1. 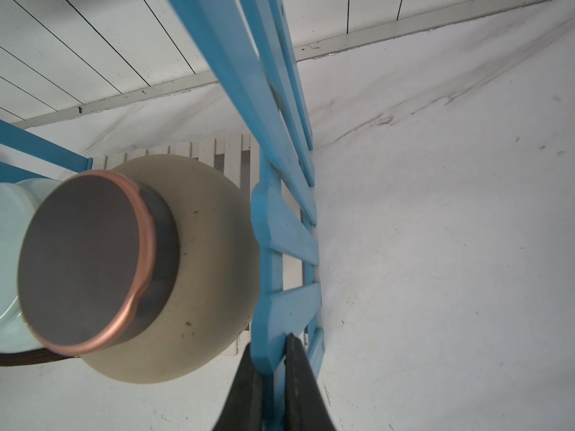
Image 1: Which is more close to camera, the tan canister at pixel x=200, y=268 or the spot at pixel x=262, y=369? That's the spot at pixel x=262, y=369.
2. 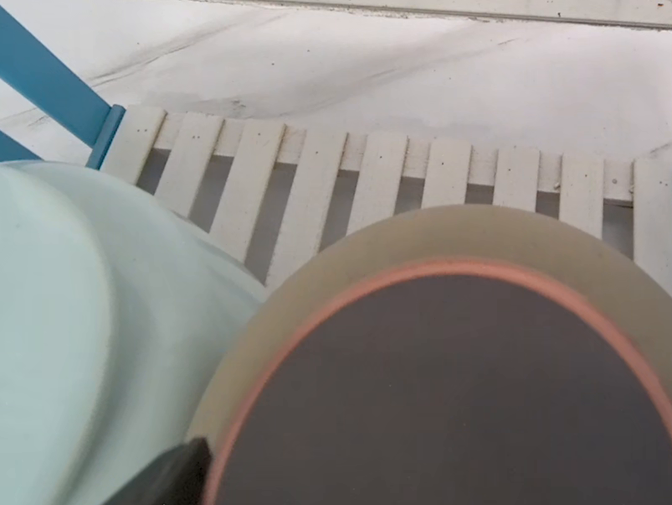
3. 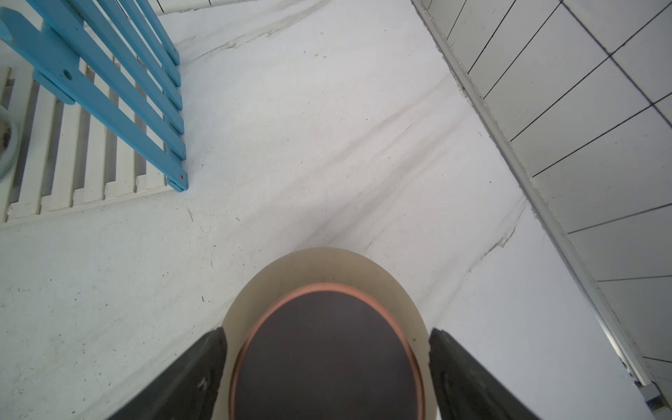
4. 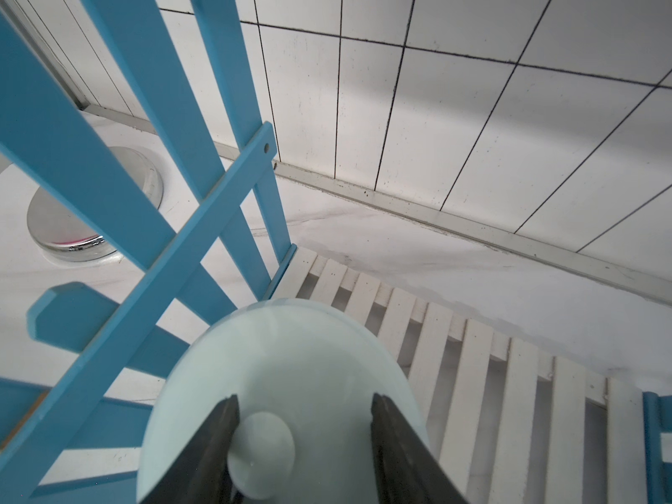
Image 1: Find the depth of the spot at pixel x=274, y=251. Close to 0.094 meters.
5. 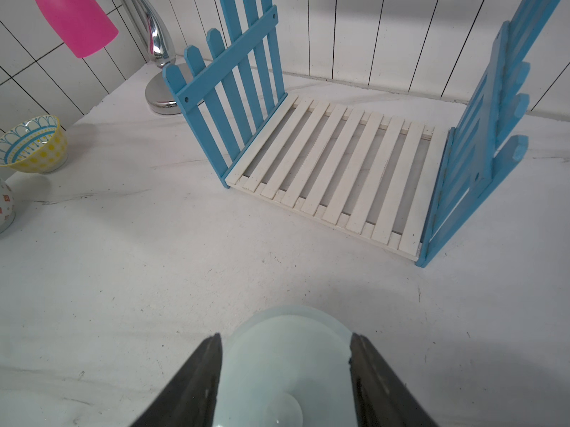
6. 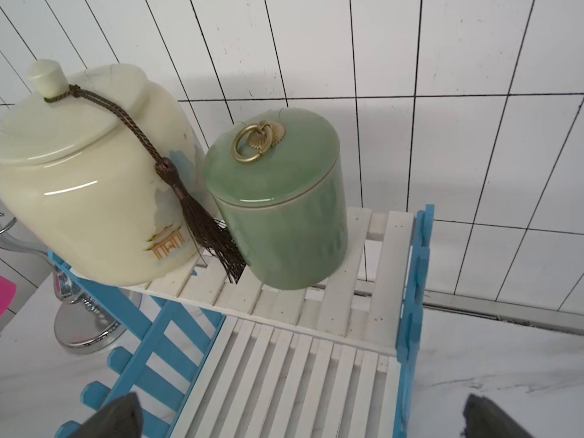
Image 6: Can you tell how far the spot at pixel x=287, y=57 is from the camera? The spot at pixel x=287, y=57 sits about 0.351 meters away.
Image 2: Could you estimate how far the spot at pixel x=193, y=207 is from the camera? It's about 0.290 meters away.
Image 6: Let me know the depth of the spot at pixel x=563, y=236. 0.365 meters.
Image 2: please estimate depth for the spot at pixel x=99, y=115 It's 0.308 meters away.
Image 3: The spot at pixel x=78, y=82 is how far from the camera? The camera is 0.155 meters from the spot at pixel x=78, y=82.
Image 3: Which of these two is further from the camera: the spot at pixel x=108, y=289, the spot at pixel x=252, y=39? The spot at pixel x=252, y=39, it's more distant.
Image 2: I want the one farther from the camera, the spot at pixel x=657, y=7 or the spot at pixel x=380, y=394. The spot at pixel x=657, y=7 sits farther back.
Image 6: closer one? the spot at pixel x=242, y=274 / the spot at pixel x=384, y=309 Pretty sure it's the spot at pixel x=384, y=309.
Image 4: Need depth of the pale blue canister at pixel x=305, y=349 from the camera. I'd estimate 0.106 meters.
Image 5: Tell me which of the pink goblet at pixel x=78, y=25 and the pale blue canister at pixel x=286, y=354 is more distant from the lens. The pink goblet is the more distant one.
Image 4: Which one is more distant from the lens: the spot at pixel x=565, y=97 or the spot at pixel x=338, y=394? That would be the spot at pixel x=565, y=97.
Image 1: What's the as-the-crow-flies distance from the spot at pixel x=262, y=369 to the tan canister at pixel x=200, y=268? roughly 0.054 meters
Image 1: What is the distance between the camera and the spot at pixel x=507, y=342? About 0.197 meters from the camera.
